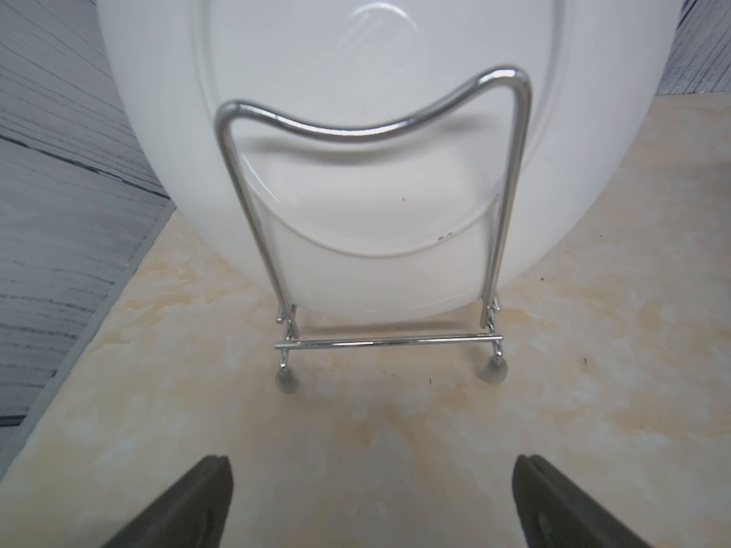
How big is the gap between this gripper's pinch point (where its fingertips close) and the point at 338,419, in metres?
0.071

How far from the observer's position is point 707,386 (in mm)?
155

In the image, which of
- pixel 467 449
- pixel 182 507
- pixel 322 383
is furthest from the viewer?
pixel 322 383

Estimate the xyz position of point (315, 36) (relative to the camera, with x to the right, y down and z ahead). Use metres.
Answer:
(-0.015, -0.065, 0.093)

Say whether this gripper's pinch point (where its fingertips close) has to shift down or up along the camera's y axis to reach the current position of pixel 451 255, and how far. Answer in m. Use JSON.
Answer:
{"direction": "up", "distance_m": 0.062}

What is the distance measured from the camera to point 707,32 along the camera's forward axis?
30.0 centimetres

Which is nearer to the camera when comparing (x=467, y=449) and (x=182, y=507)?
(x=182, y=507)

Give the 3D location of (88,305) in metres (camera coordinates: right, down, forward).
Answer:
(-0.248, 0.027, 0.271)

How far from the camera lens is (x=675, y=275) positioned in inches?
7.72

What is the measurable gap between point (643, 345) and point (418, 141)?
0.171 metres

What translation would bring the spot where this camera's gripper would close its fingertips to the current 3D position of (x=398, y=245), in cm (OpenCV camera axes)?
(1.4, -6.5, 2.7)

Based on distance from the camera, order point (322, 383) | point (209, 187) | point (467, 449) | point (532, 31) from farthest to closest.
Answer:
point (322, 383) → point (467, 449) → point (209, 187) → point (532, 31)

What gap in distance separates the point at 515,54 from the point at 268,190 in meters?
0.087

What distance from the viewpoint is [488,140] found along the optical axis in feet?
0.339

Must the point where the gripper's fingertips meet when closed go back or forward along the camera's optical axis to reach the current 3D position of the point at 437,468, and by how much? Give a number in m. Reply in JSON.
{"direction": "forward", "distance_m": 0.051}

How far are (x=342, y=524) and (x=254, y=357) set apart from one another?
9.7cm

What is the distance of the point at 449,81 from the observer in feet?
0.317

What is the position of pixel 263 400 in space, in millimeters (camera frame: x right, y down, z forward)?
(-58, 68, 170)

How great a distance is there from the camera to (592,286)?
0.196m

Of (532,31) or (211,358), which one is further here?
(211,358)

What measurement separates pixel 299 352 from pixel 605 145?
16.9 cm

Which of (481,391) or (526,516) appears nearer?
(526,516)

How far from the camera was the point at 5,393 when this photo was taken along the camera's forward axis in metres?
0.213

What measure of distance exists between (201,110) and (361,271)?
0.253 ft

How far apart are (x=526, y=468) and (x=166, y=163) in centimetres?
15.8

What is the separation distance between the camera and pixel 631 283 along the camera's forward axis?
7.66 inches

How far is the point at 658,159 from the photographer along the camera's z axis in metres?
0.263
